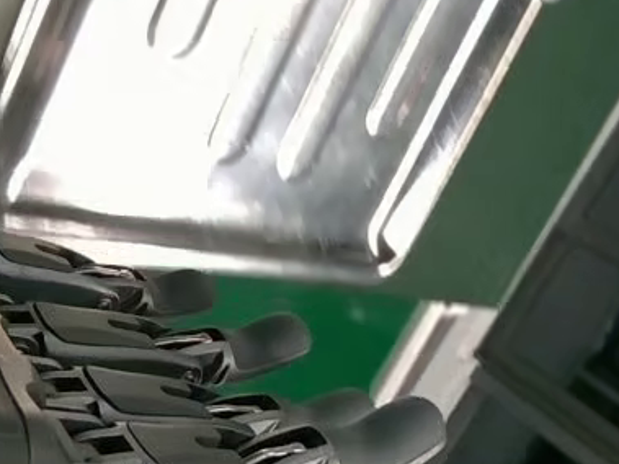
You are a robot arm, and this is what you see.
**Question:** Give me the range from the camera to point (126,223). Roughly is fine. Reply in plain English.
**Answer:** It's about 231 millimetres away.

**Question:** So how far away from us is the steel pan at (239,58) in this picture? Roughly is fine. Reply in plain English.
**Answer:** 237 millimetres.

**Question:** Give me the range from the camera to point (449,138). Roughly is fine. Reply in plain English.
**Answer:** Looks like 323 millimetres.

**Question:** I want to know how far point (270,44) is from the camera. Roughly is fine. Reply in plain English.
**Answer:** About 243 millimetres.

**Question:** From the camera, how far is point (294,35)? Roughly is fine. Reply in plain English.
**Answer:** Roughly 247 millimetres.

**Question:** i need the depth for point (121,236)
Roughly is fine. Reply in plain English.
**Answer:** 229 millimetres, roughly.

